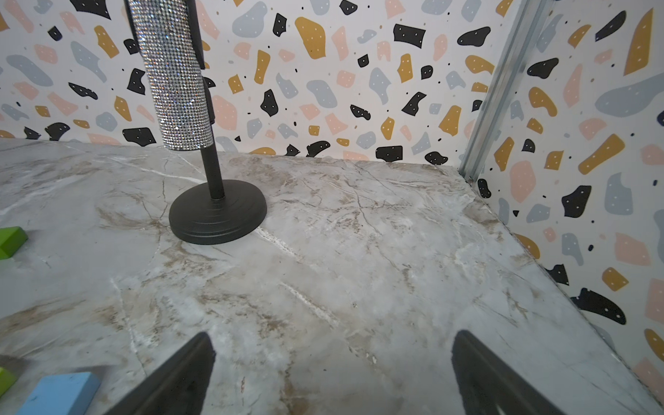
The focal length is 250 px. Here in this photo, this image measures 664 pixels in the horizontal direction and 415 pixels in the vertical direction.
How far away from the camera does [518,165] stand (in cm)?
41.0

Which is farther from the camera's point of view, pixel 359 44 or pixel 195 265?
pixel 359 44

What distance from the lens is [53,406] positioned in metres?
0.150

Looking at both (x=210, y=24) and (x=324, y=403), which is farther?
(x=210, y=24)

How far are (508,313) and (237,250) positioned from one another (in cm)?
28.2

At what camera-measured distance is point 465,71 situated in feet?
1.406

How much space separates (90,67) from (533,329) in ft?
2.334

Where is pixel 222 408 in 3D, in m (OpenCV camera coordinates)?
(-0.072, 0.124, 0.165)

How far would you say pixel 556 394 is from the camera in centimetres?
18.6

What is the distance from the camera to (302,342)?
0.663ft

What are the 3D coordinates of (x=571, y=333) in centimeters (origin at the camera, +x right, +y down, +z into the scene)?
(22.0, 10.8, 22.6)

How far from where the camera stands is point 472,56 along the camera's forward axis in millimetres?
416

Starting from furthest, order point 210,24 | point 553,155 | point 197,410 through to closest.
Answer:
point 210,24 > point 553,155 > point 197,410

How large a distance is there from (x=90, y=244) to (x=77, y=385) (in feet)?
0.532

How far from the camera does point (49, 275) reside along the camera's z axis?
232mm

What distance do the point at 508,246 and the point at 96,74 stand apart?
69.7 cm

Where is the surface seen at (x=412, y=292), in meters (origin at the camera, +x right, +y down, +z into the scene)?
(0.081, 0.080, 0.247)

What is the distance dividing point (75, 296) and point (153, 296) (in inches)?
2.53

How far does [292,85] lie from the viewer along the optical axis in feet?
1.438

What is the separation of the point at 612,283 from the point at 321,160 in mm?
415

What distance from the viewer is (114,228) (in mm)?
285

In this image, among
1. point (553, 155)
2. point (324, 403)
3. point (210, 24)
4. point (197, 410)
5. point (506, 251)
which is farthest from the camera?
point (210, 24)

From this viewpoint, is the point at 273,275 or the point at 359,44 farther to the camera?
the point at 359,44
